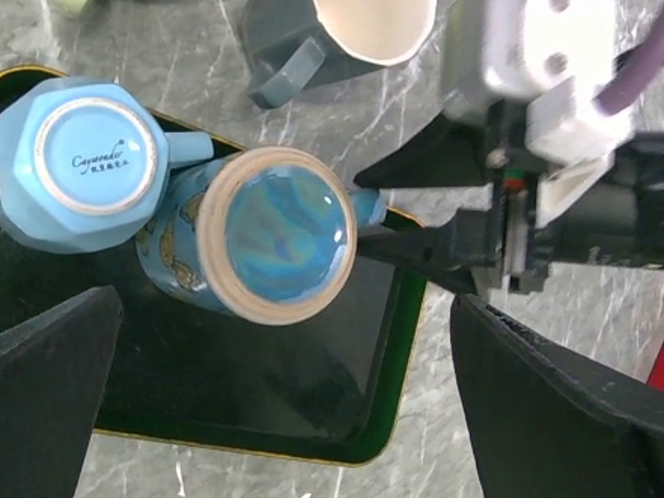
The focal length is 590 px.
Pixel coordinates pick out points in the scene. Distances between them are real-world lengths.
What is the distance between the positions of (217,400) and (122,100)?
214 millimetres

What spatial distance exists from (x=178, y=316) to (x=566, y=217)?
236 millimetres

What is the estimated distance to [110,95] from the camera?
0.765 feet

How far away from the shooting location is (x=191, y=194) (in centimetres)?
27.5

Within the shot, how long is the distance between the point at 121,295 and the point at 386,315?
0.648ft

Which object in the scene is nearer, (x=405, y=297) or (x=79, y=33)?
(x=79, y=33)

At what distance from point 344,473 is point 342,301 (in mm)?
127

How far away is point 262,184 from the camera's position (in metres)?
0.266

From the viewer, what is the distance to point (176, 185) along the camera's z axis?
0.296 metres

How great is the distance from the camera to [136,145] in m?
0.237

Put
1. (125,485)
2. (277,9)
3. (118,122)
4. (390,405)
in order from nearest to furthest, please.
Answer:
(118,122), (277,9), (125,485), (390,405)

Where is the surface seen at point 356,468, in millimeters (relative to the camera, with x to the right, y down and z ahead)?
(18, 163, 442)

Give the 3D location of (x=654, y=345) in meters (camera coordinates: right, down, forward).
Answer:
(0.346, 0.103, 0.648)

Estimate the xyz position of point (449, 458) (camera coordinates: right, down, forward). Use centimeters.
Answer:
(9.6, 17.1, 49.1)

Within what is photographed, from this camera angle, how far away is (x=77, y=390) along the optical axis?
0.403 feet

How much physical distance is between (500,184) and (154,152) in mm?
138

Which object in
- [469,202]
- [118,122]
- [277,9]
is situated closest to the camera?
[118,122]

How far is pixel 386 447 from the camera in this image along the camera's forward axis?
425 millimetres

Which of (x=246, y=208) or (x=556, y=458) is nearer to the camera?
(x=556, y=458)

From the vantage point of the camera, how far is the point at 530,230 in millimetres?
212

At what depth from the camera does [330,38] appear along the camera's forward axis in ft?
0.951

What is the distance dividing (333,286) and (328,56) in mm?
120

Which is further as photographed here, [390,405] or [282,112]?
[390,405]
